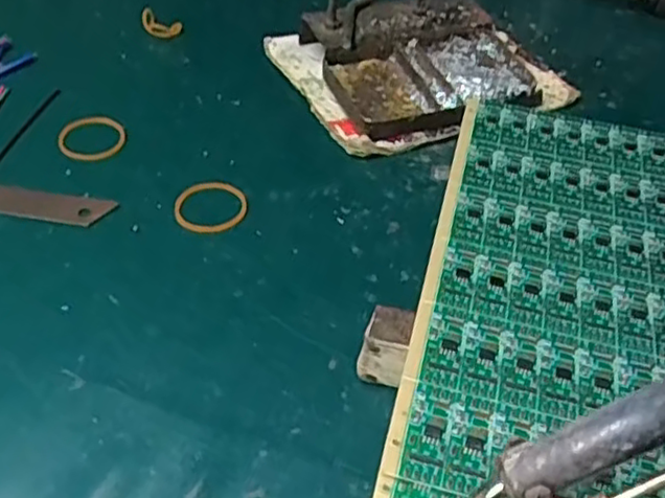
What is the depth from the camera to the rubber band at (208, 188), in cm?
33.3
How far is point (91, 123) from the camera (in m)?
0.36
